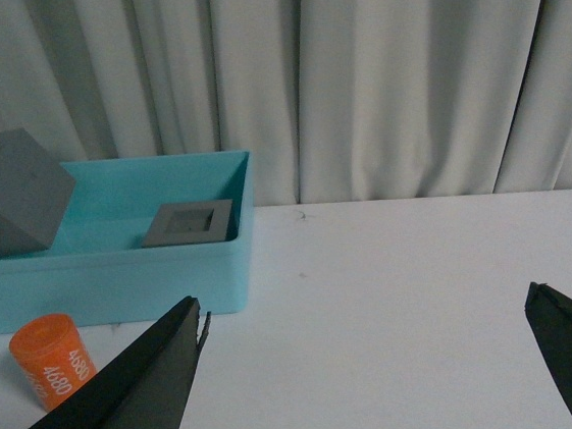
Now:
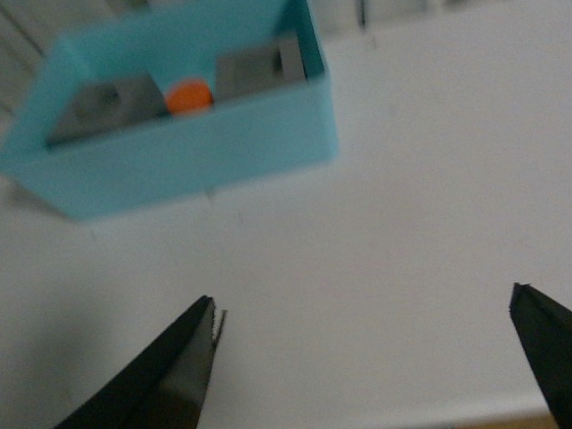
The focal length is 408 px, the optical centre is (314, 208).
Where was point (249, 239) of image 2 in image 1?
hidden
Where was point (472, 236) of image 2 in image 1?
[350, 407]
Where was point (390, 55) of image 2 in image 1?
[314, 231]
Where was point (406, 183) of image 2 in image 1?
[301, 347]
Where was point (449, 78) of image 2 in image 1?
[358, 259]
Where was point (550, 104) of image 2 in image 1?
[437, 293]
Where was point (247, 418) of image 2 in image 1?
out of view
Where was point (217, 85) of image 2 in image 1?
[150, 230]
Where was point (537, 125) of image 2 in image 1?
[424, 310]
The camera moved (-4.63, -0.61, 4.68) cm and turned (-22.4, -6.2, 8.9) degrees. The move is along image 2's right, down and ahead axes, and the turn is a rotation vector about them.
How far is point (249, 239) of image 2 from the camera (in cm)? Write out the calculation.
Same point in image 1: hidden, so can't triangulate
Depth by eye ≈ 39.1 cm
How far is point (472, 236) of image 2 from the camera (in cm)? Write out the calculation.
Same point in image 1: (350, 407)
Lens distortion: small
Corrected for the turn = (350, 407) rotated by (22.4, 6.2, -8.9) degrees = (406, 226)
Parallax in x = 406 - 472 = -66 px
Pixels from centre = 406 - 314 = 92 px
Depth = (focal length × move right - pixels from centre × move ahead) / parallax = (408 × (-4.63) - 92 × 4.68) / (-66) = (-1889.04 - 430.56) / (-66) = -2319.6 / (-66) = 35.1 cm
